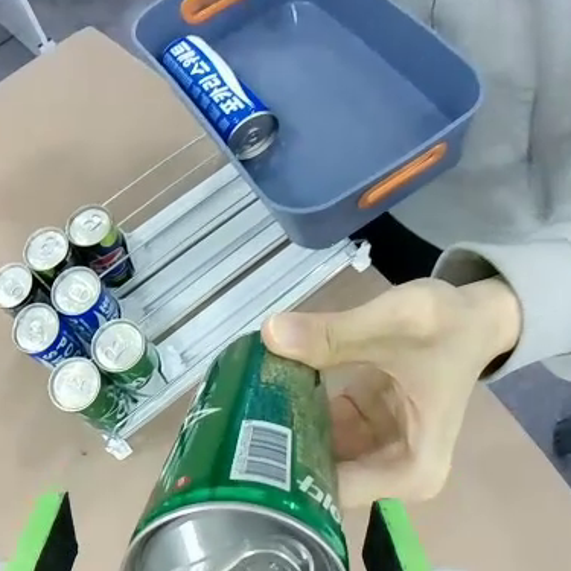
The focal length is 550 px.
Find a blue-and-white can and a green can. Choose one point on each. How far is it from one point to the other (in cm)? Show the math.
Blue-and-white can: at (84, 303), depth: about 51.8 cm
Green can: at (81, 392), depth: about 49.4 cm
Difference across the image: about 8.4 cm
Depth difference = 51.8 - 49.4 = 2.4 cm
Straight-line distance = sqrt(difference across the image^2 + depth difference^2) = sqrt(8.4^2 + 2.4^2) = 8.7 cm
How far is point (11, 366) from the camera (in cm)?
66.5
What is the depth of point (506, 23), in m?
0.362
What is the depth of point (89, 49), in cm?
81.5
